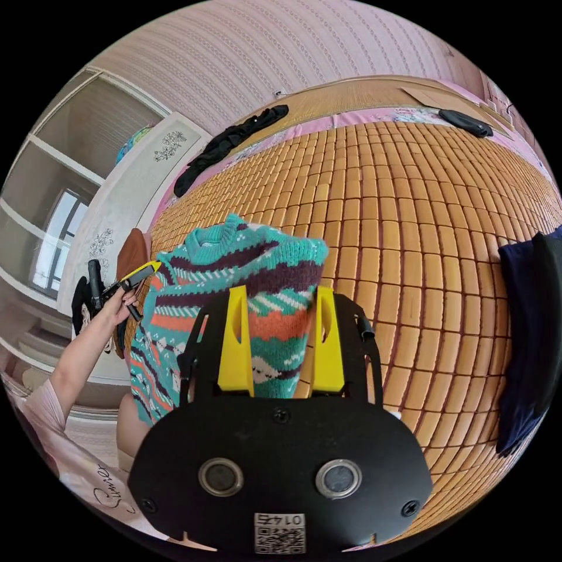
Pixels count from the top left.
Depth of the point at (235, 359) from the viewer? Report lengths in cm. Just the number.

6.9

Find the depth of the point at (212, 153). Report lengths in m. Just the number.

0.665

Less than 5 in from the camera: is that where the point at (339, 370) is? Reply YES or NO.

YES.

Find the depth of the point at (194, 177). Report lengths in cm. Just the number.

76.1

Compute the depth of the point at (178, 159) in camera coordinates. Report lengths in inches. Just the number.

42.2

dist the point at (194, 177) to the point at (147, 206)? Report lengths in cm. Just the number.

62.4

